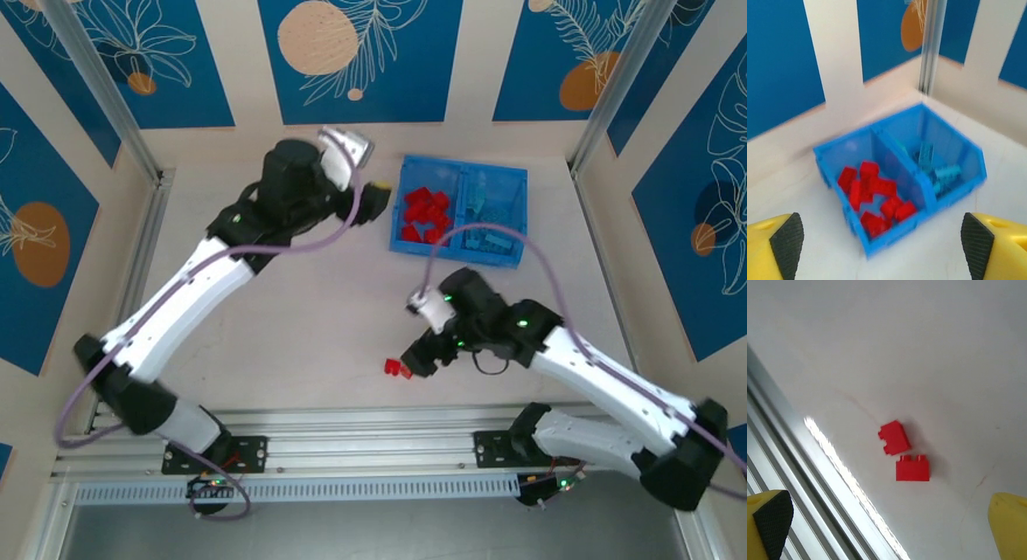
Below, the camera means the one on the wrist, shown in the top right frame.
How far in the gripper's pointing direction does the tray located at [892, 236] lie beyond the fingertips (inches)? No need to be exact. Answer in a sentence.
Depth-wise, along the approach, the tray located at [892, 236] lies in front of the fingers by 9 inches.
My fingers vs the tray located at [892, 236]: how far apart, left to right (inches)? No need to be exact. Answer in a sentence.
The sideways correction needed to align the end effector with the tray located at [892, 236] is 1 inch to the right.
